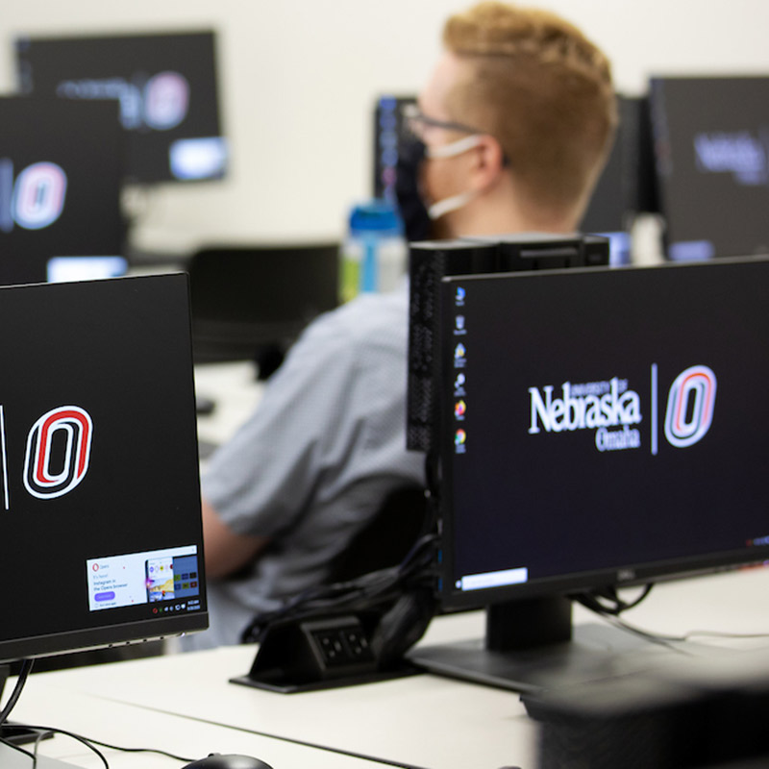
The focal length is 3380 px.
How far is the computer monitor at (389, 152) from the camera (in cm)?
506.2
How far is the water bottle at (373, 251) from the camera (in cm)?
535.1
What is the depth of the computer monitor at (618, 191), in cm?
554.7
